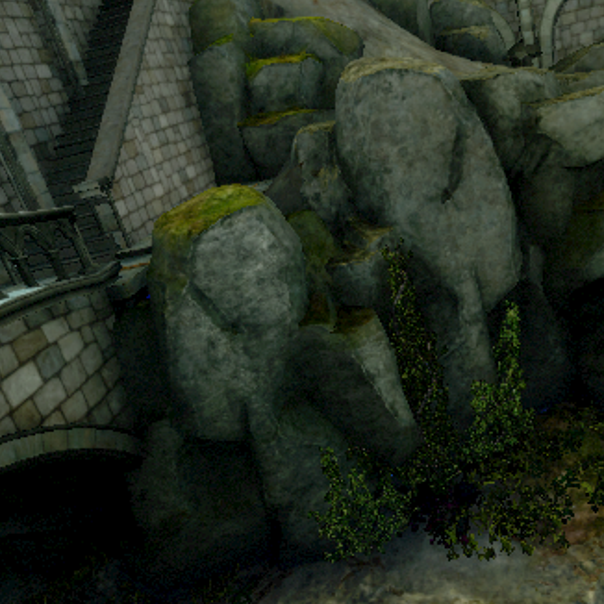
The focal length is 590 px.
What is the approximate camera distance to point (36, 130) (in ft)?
45.9

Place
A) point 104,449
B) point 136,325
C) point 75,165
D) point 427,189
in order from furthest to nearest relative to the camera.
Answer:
point 75,165 > point 427,189 > point 136,325 > point 104,449

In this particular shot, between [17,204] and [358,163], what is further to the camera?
[17,204]

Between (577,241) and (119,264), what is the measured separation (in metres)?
8.78

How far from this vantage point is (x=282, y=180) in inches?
487

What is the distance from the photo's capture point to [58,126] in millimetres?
14731

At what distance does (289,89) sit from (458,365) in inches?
345

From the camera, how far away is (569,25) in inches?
882

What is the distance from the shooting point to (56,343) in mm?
9193

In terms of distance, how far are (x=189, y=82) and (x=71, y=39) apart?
9.42ft

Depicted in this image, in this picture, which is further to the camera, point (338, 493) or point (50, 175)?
point (50, 175)

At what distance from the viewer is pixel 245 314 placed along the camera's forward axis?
10.2 m

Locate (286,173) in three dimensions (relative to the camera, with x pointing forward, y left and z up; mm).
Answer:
(12836, 265, 2762)

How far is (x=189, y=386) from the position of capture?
10017mm

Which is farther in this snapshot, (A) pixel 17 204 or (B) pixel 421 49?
(B) pixel 421 49

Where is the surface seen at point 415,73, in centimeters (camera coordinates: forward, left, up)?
(1067, -213, 419)

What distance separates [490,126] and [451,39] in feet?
35.1

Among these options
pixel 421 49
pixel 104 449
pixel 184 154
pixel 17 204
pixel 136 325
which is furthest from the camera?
pixel 421 49

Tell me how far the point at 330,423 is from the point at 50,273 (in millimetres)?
6323

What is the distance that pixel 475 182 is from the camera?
11126 mm

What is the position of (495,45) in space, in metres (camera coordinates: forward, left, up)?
(19.43, -6.62, 8.69)

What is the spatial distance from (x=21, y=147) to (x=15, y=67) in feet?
7.35

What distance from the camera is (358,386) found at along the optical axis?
10531 millimetres
